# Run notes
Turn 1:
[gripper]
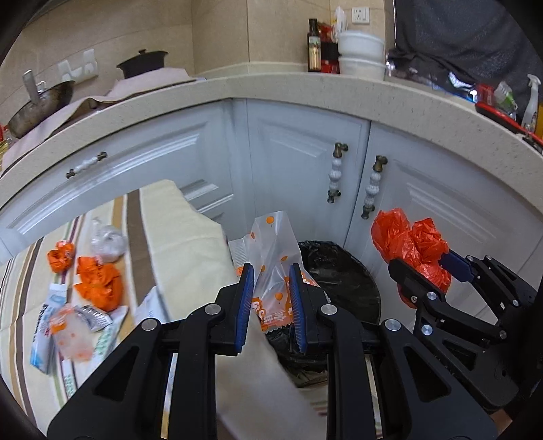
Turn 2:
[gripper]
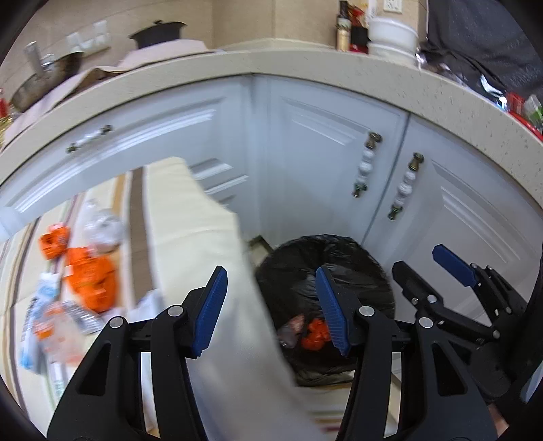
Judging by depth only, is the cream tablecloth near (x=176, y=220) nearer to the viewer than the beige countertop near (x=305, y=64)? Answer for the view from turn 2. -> yes
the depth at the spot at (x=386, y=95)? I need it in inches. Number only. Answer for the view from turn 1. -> 8.2
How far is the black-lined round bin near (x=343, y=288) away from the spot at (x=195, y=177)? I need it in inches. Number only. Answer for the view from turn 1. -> 19.2
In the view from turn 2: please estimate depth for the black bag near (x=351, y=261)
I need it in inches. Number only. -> 16.7
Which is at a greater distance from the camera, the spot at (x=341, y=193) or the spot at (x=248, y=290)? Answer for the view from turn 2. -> spot at (x=341, y=193)
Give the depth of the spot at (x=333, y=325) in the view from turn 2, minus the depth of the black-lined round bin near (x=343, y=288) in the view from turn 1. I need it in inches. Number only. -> -13.7
